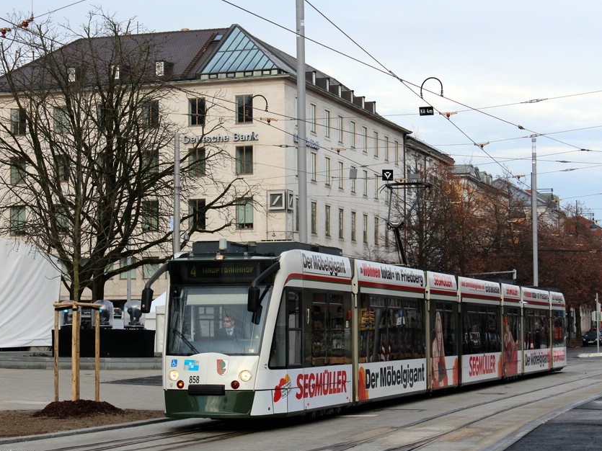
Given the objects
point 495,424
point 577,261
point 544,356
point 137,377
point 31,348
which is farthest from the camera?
point 577,261

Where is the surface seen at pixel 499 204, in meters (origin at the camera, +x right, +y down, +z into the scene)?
(12.53, -1.34, 68.36)

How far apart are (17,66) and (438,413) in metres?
21.0

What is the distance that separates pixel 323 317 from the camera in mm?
17712

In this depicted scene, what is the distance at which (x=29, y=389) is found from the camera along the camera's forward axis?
2460 cm

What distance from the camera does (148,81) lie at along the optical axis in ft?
119

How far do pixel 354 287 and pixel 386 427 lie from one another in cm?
353

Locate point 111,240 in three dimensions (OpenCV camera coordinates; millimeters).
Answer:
(-5849, 478, 33263)

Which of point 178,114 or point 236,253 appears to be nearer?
point 236,253

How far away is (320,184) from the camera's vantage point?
67.6 meters

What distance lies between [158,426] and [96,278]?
61.8ft

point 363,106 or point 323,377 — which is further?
point 363,106

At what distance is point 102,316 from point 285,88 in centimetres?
2308

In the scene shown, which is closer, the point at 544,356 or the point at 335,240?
the point at 544,356

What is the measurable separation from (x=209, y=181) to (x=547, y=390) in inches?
1544

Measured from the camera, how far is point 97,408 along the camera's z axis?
18.1 m

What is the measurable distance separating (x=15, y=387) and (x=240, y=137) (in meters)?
41.2

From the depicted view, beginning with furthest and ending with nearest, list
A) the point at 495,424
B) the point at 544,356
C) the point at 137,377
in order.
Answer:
the point at 544,356 > the point at 137,377 > the point at 495,424

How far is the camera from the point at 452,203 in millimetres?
60513

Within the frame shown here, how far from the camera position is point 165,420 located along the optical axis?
18.1 metres

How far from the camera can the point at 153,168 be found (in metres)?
37.0

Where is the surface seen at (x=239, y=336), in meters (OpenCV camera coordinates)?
(-0.91, 1.65, 16.03)

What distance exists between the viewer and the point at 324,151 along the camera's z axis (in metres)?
67.9
